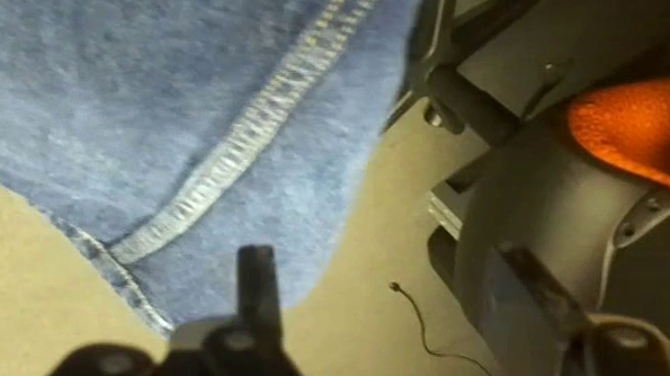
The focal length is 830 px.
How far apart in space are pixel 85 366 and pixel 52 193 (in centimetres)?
26.4

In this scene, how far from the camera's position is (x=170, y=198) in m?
0.32

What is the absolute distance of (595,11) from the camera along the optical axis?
1.97 metres

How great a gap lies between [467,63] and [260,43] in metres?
1.64

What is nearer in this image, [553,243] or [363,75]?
[363,75]

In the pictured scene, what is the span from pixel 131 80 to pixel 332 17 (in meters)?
0.07

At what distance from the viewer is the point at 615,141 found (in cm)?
123.5

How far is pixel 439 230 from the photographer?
242.8 cm

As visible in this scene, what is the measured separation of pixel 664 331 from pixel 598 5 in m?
1.01

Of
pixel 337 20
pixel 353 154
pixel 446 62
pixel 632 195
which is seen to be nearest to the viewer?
pixel 337 20

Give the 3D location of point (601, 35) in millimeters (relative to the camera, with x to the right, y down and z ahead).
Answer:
(618, -359, 2042)

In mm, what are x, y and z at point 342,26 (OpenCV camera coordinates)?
(2, -47, 240)

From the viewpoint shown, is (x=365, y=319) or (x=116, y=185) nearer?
(x=116, y=185)

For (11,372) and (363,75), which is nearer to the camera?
(363,75)

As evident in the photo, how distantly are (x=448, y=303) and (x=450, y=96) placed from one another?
130.7 centimetres

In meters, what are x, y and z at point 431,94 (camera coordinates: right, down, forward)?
(0.196, -0.195, 1.751)

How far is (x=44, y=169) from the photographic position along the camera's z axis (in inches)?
13.73

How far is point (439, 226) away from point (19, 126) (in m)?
2.15

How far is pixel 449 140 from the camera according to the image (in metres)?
2.17

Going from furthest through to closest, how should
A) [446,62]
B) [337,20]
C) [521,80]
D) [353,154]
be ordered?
1. [521,80]
2. [446,62]
3. [353,154]
4. [337,20]

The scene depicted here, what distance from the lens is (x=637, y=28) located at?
2.11 metres

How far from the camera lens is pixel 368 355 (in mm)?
2779

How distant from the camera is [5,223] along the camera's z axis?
1508mm
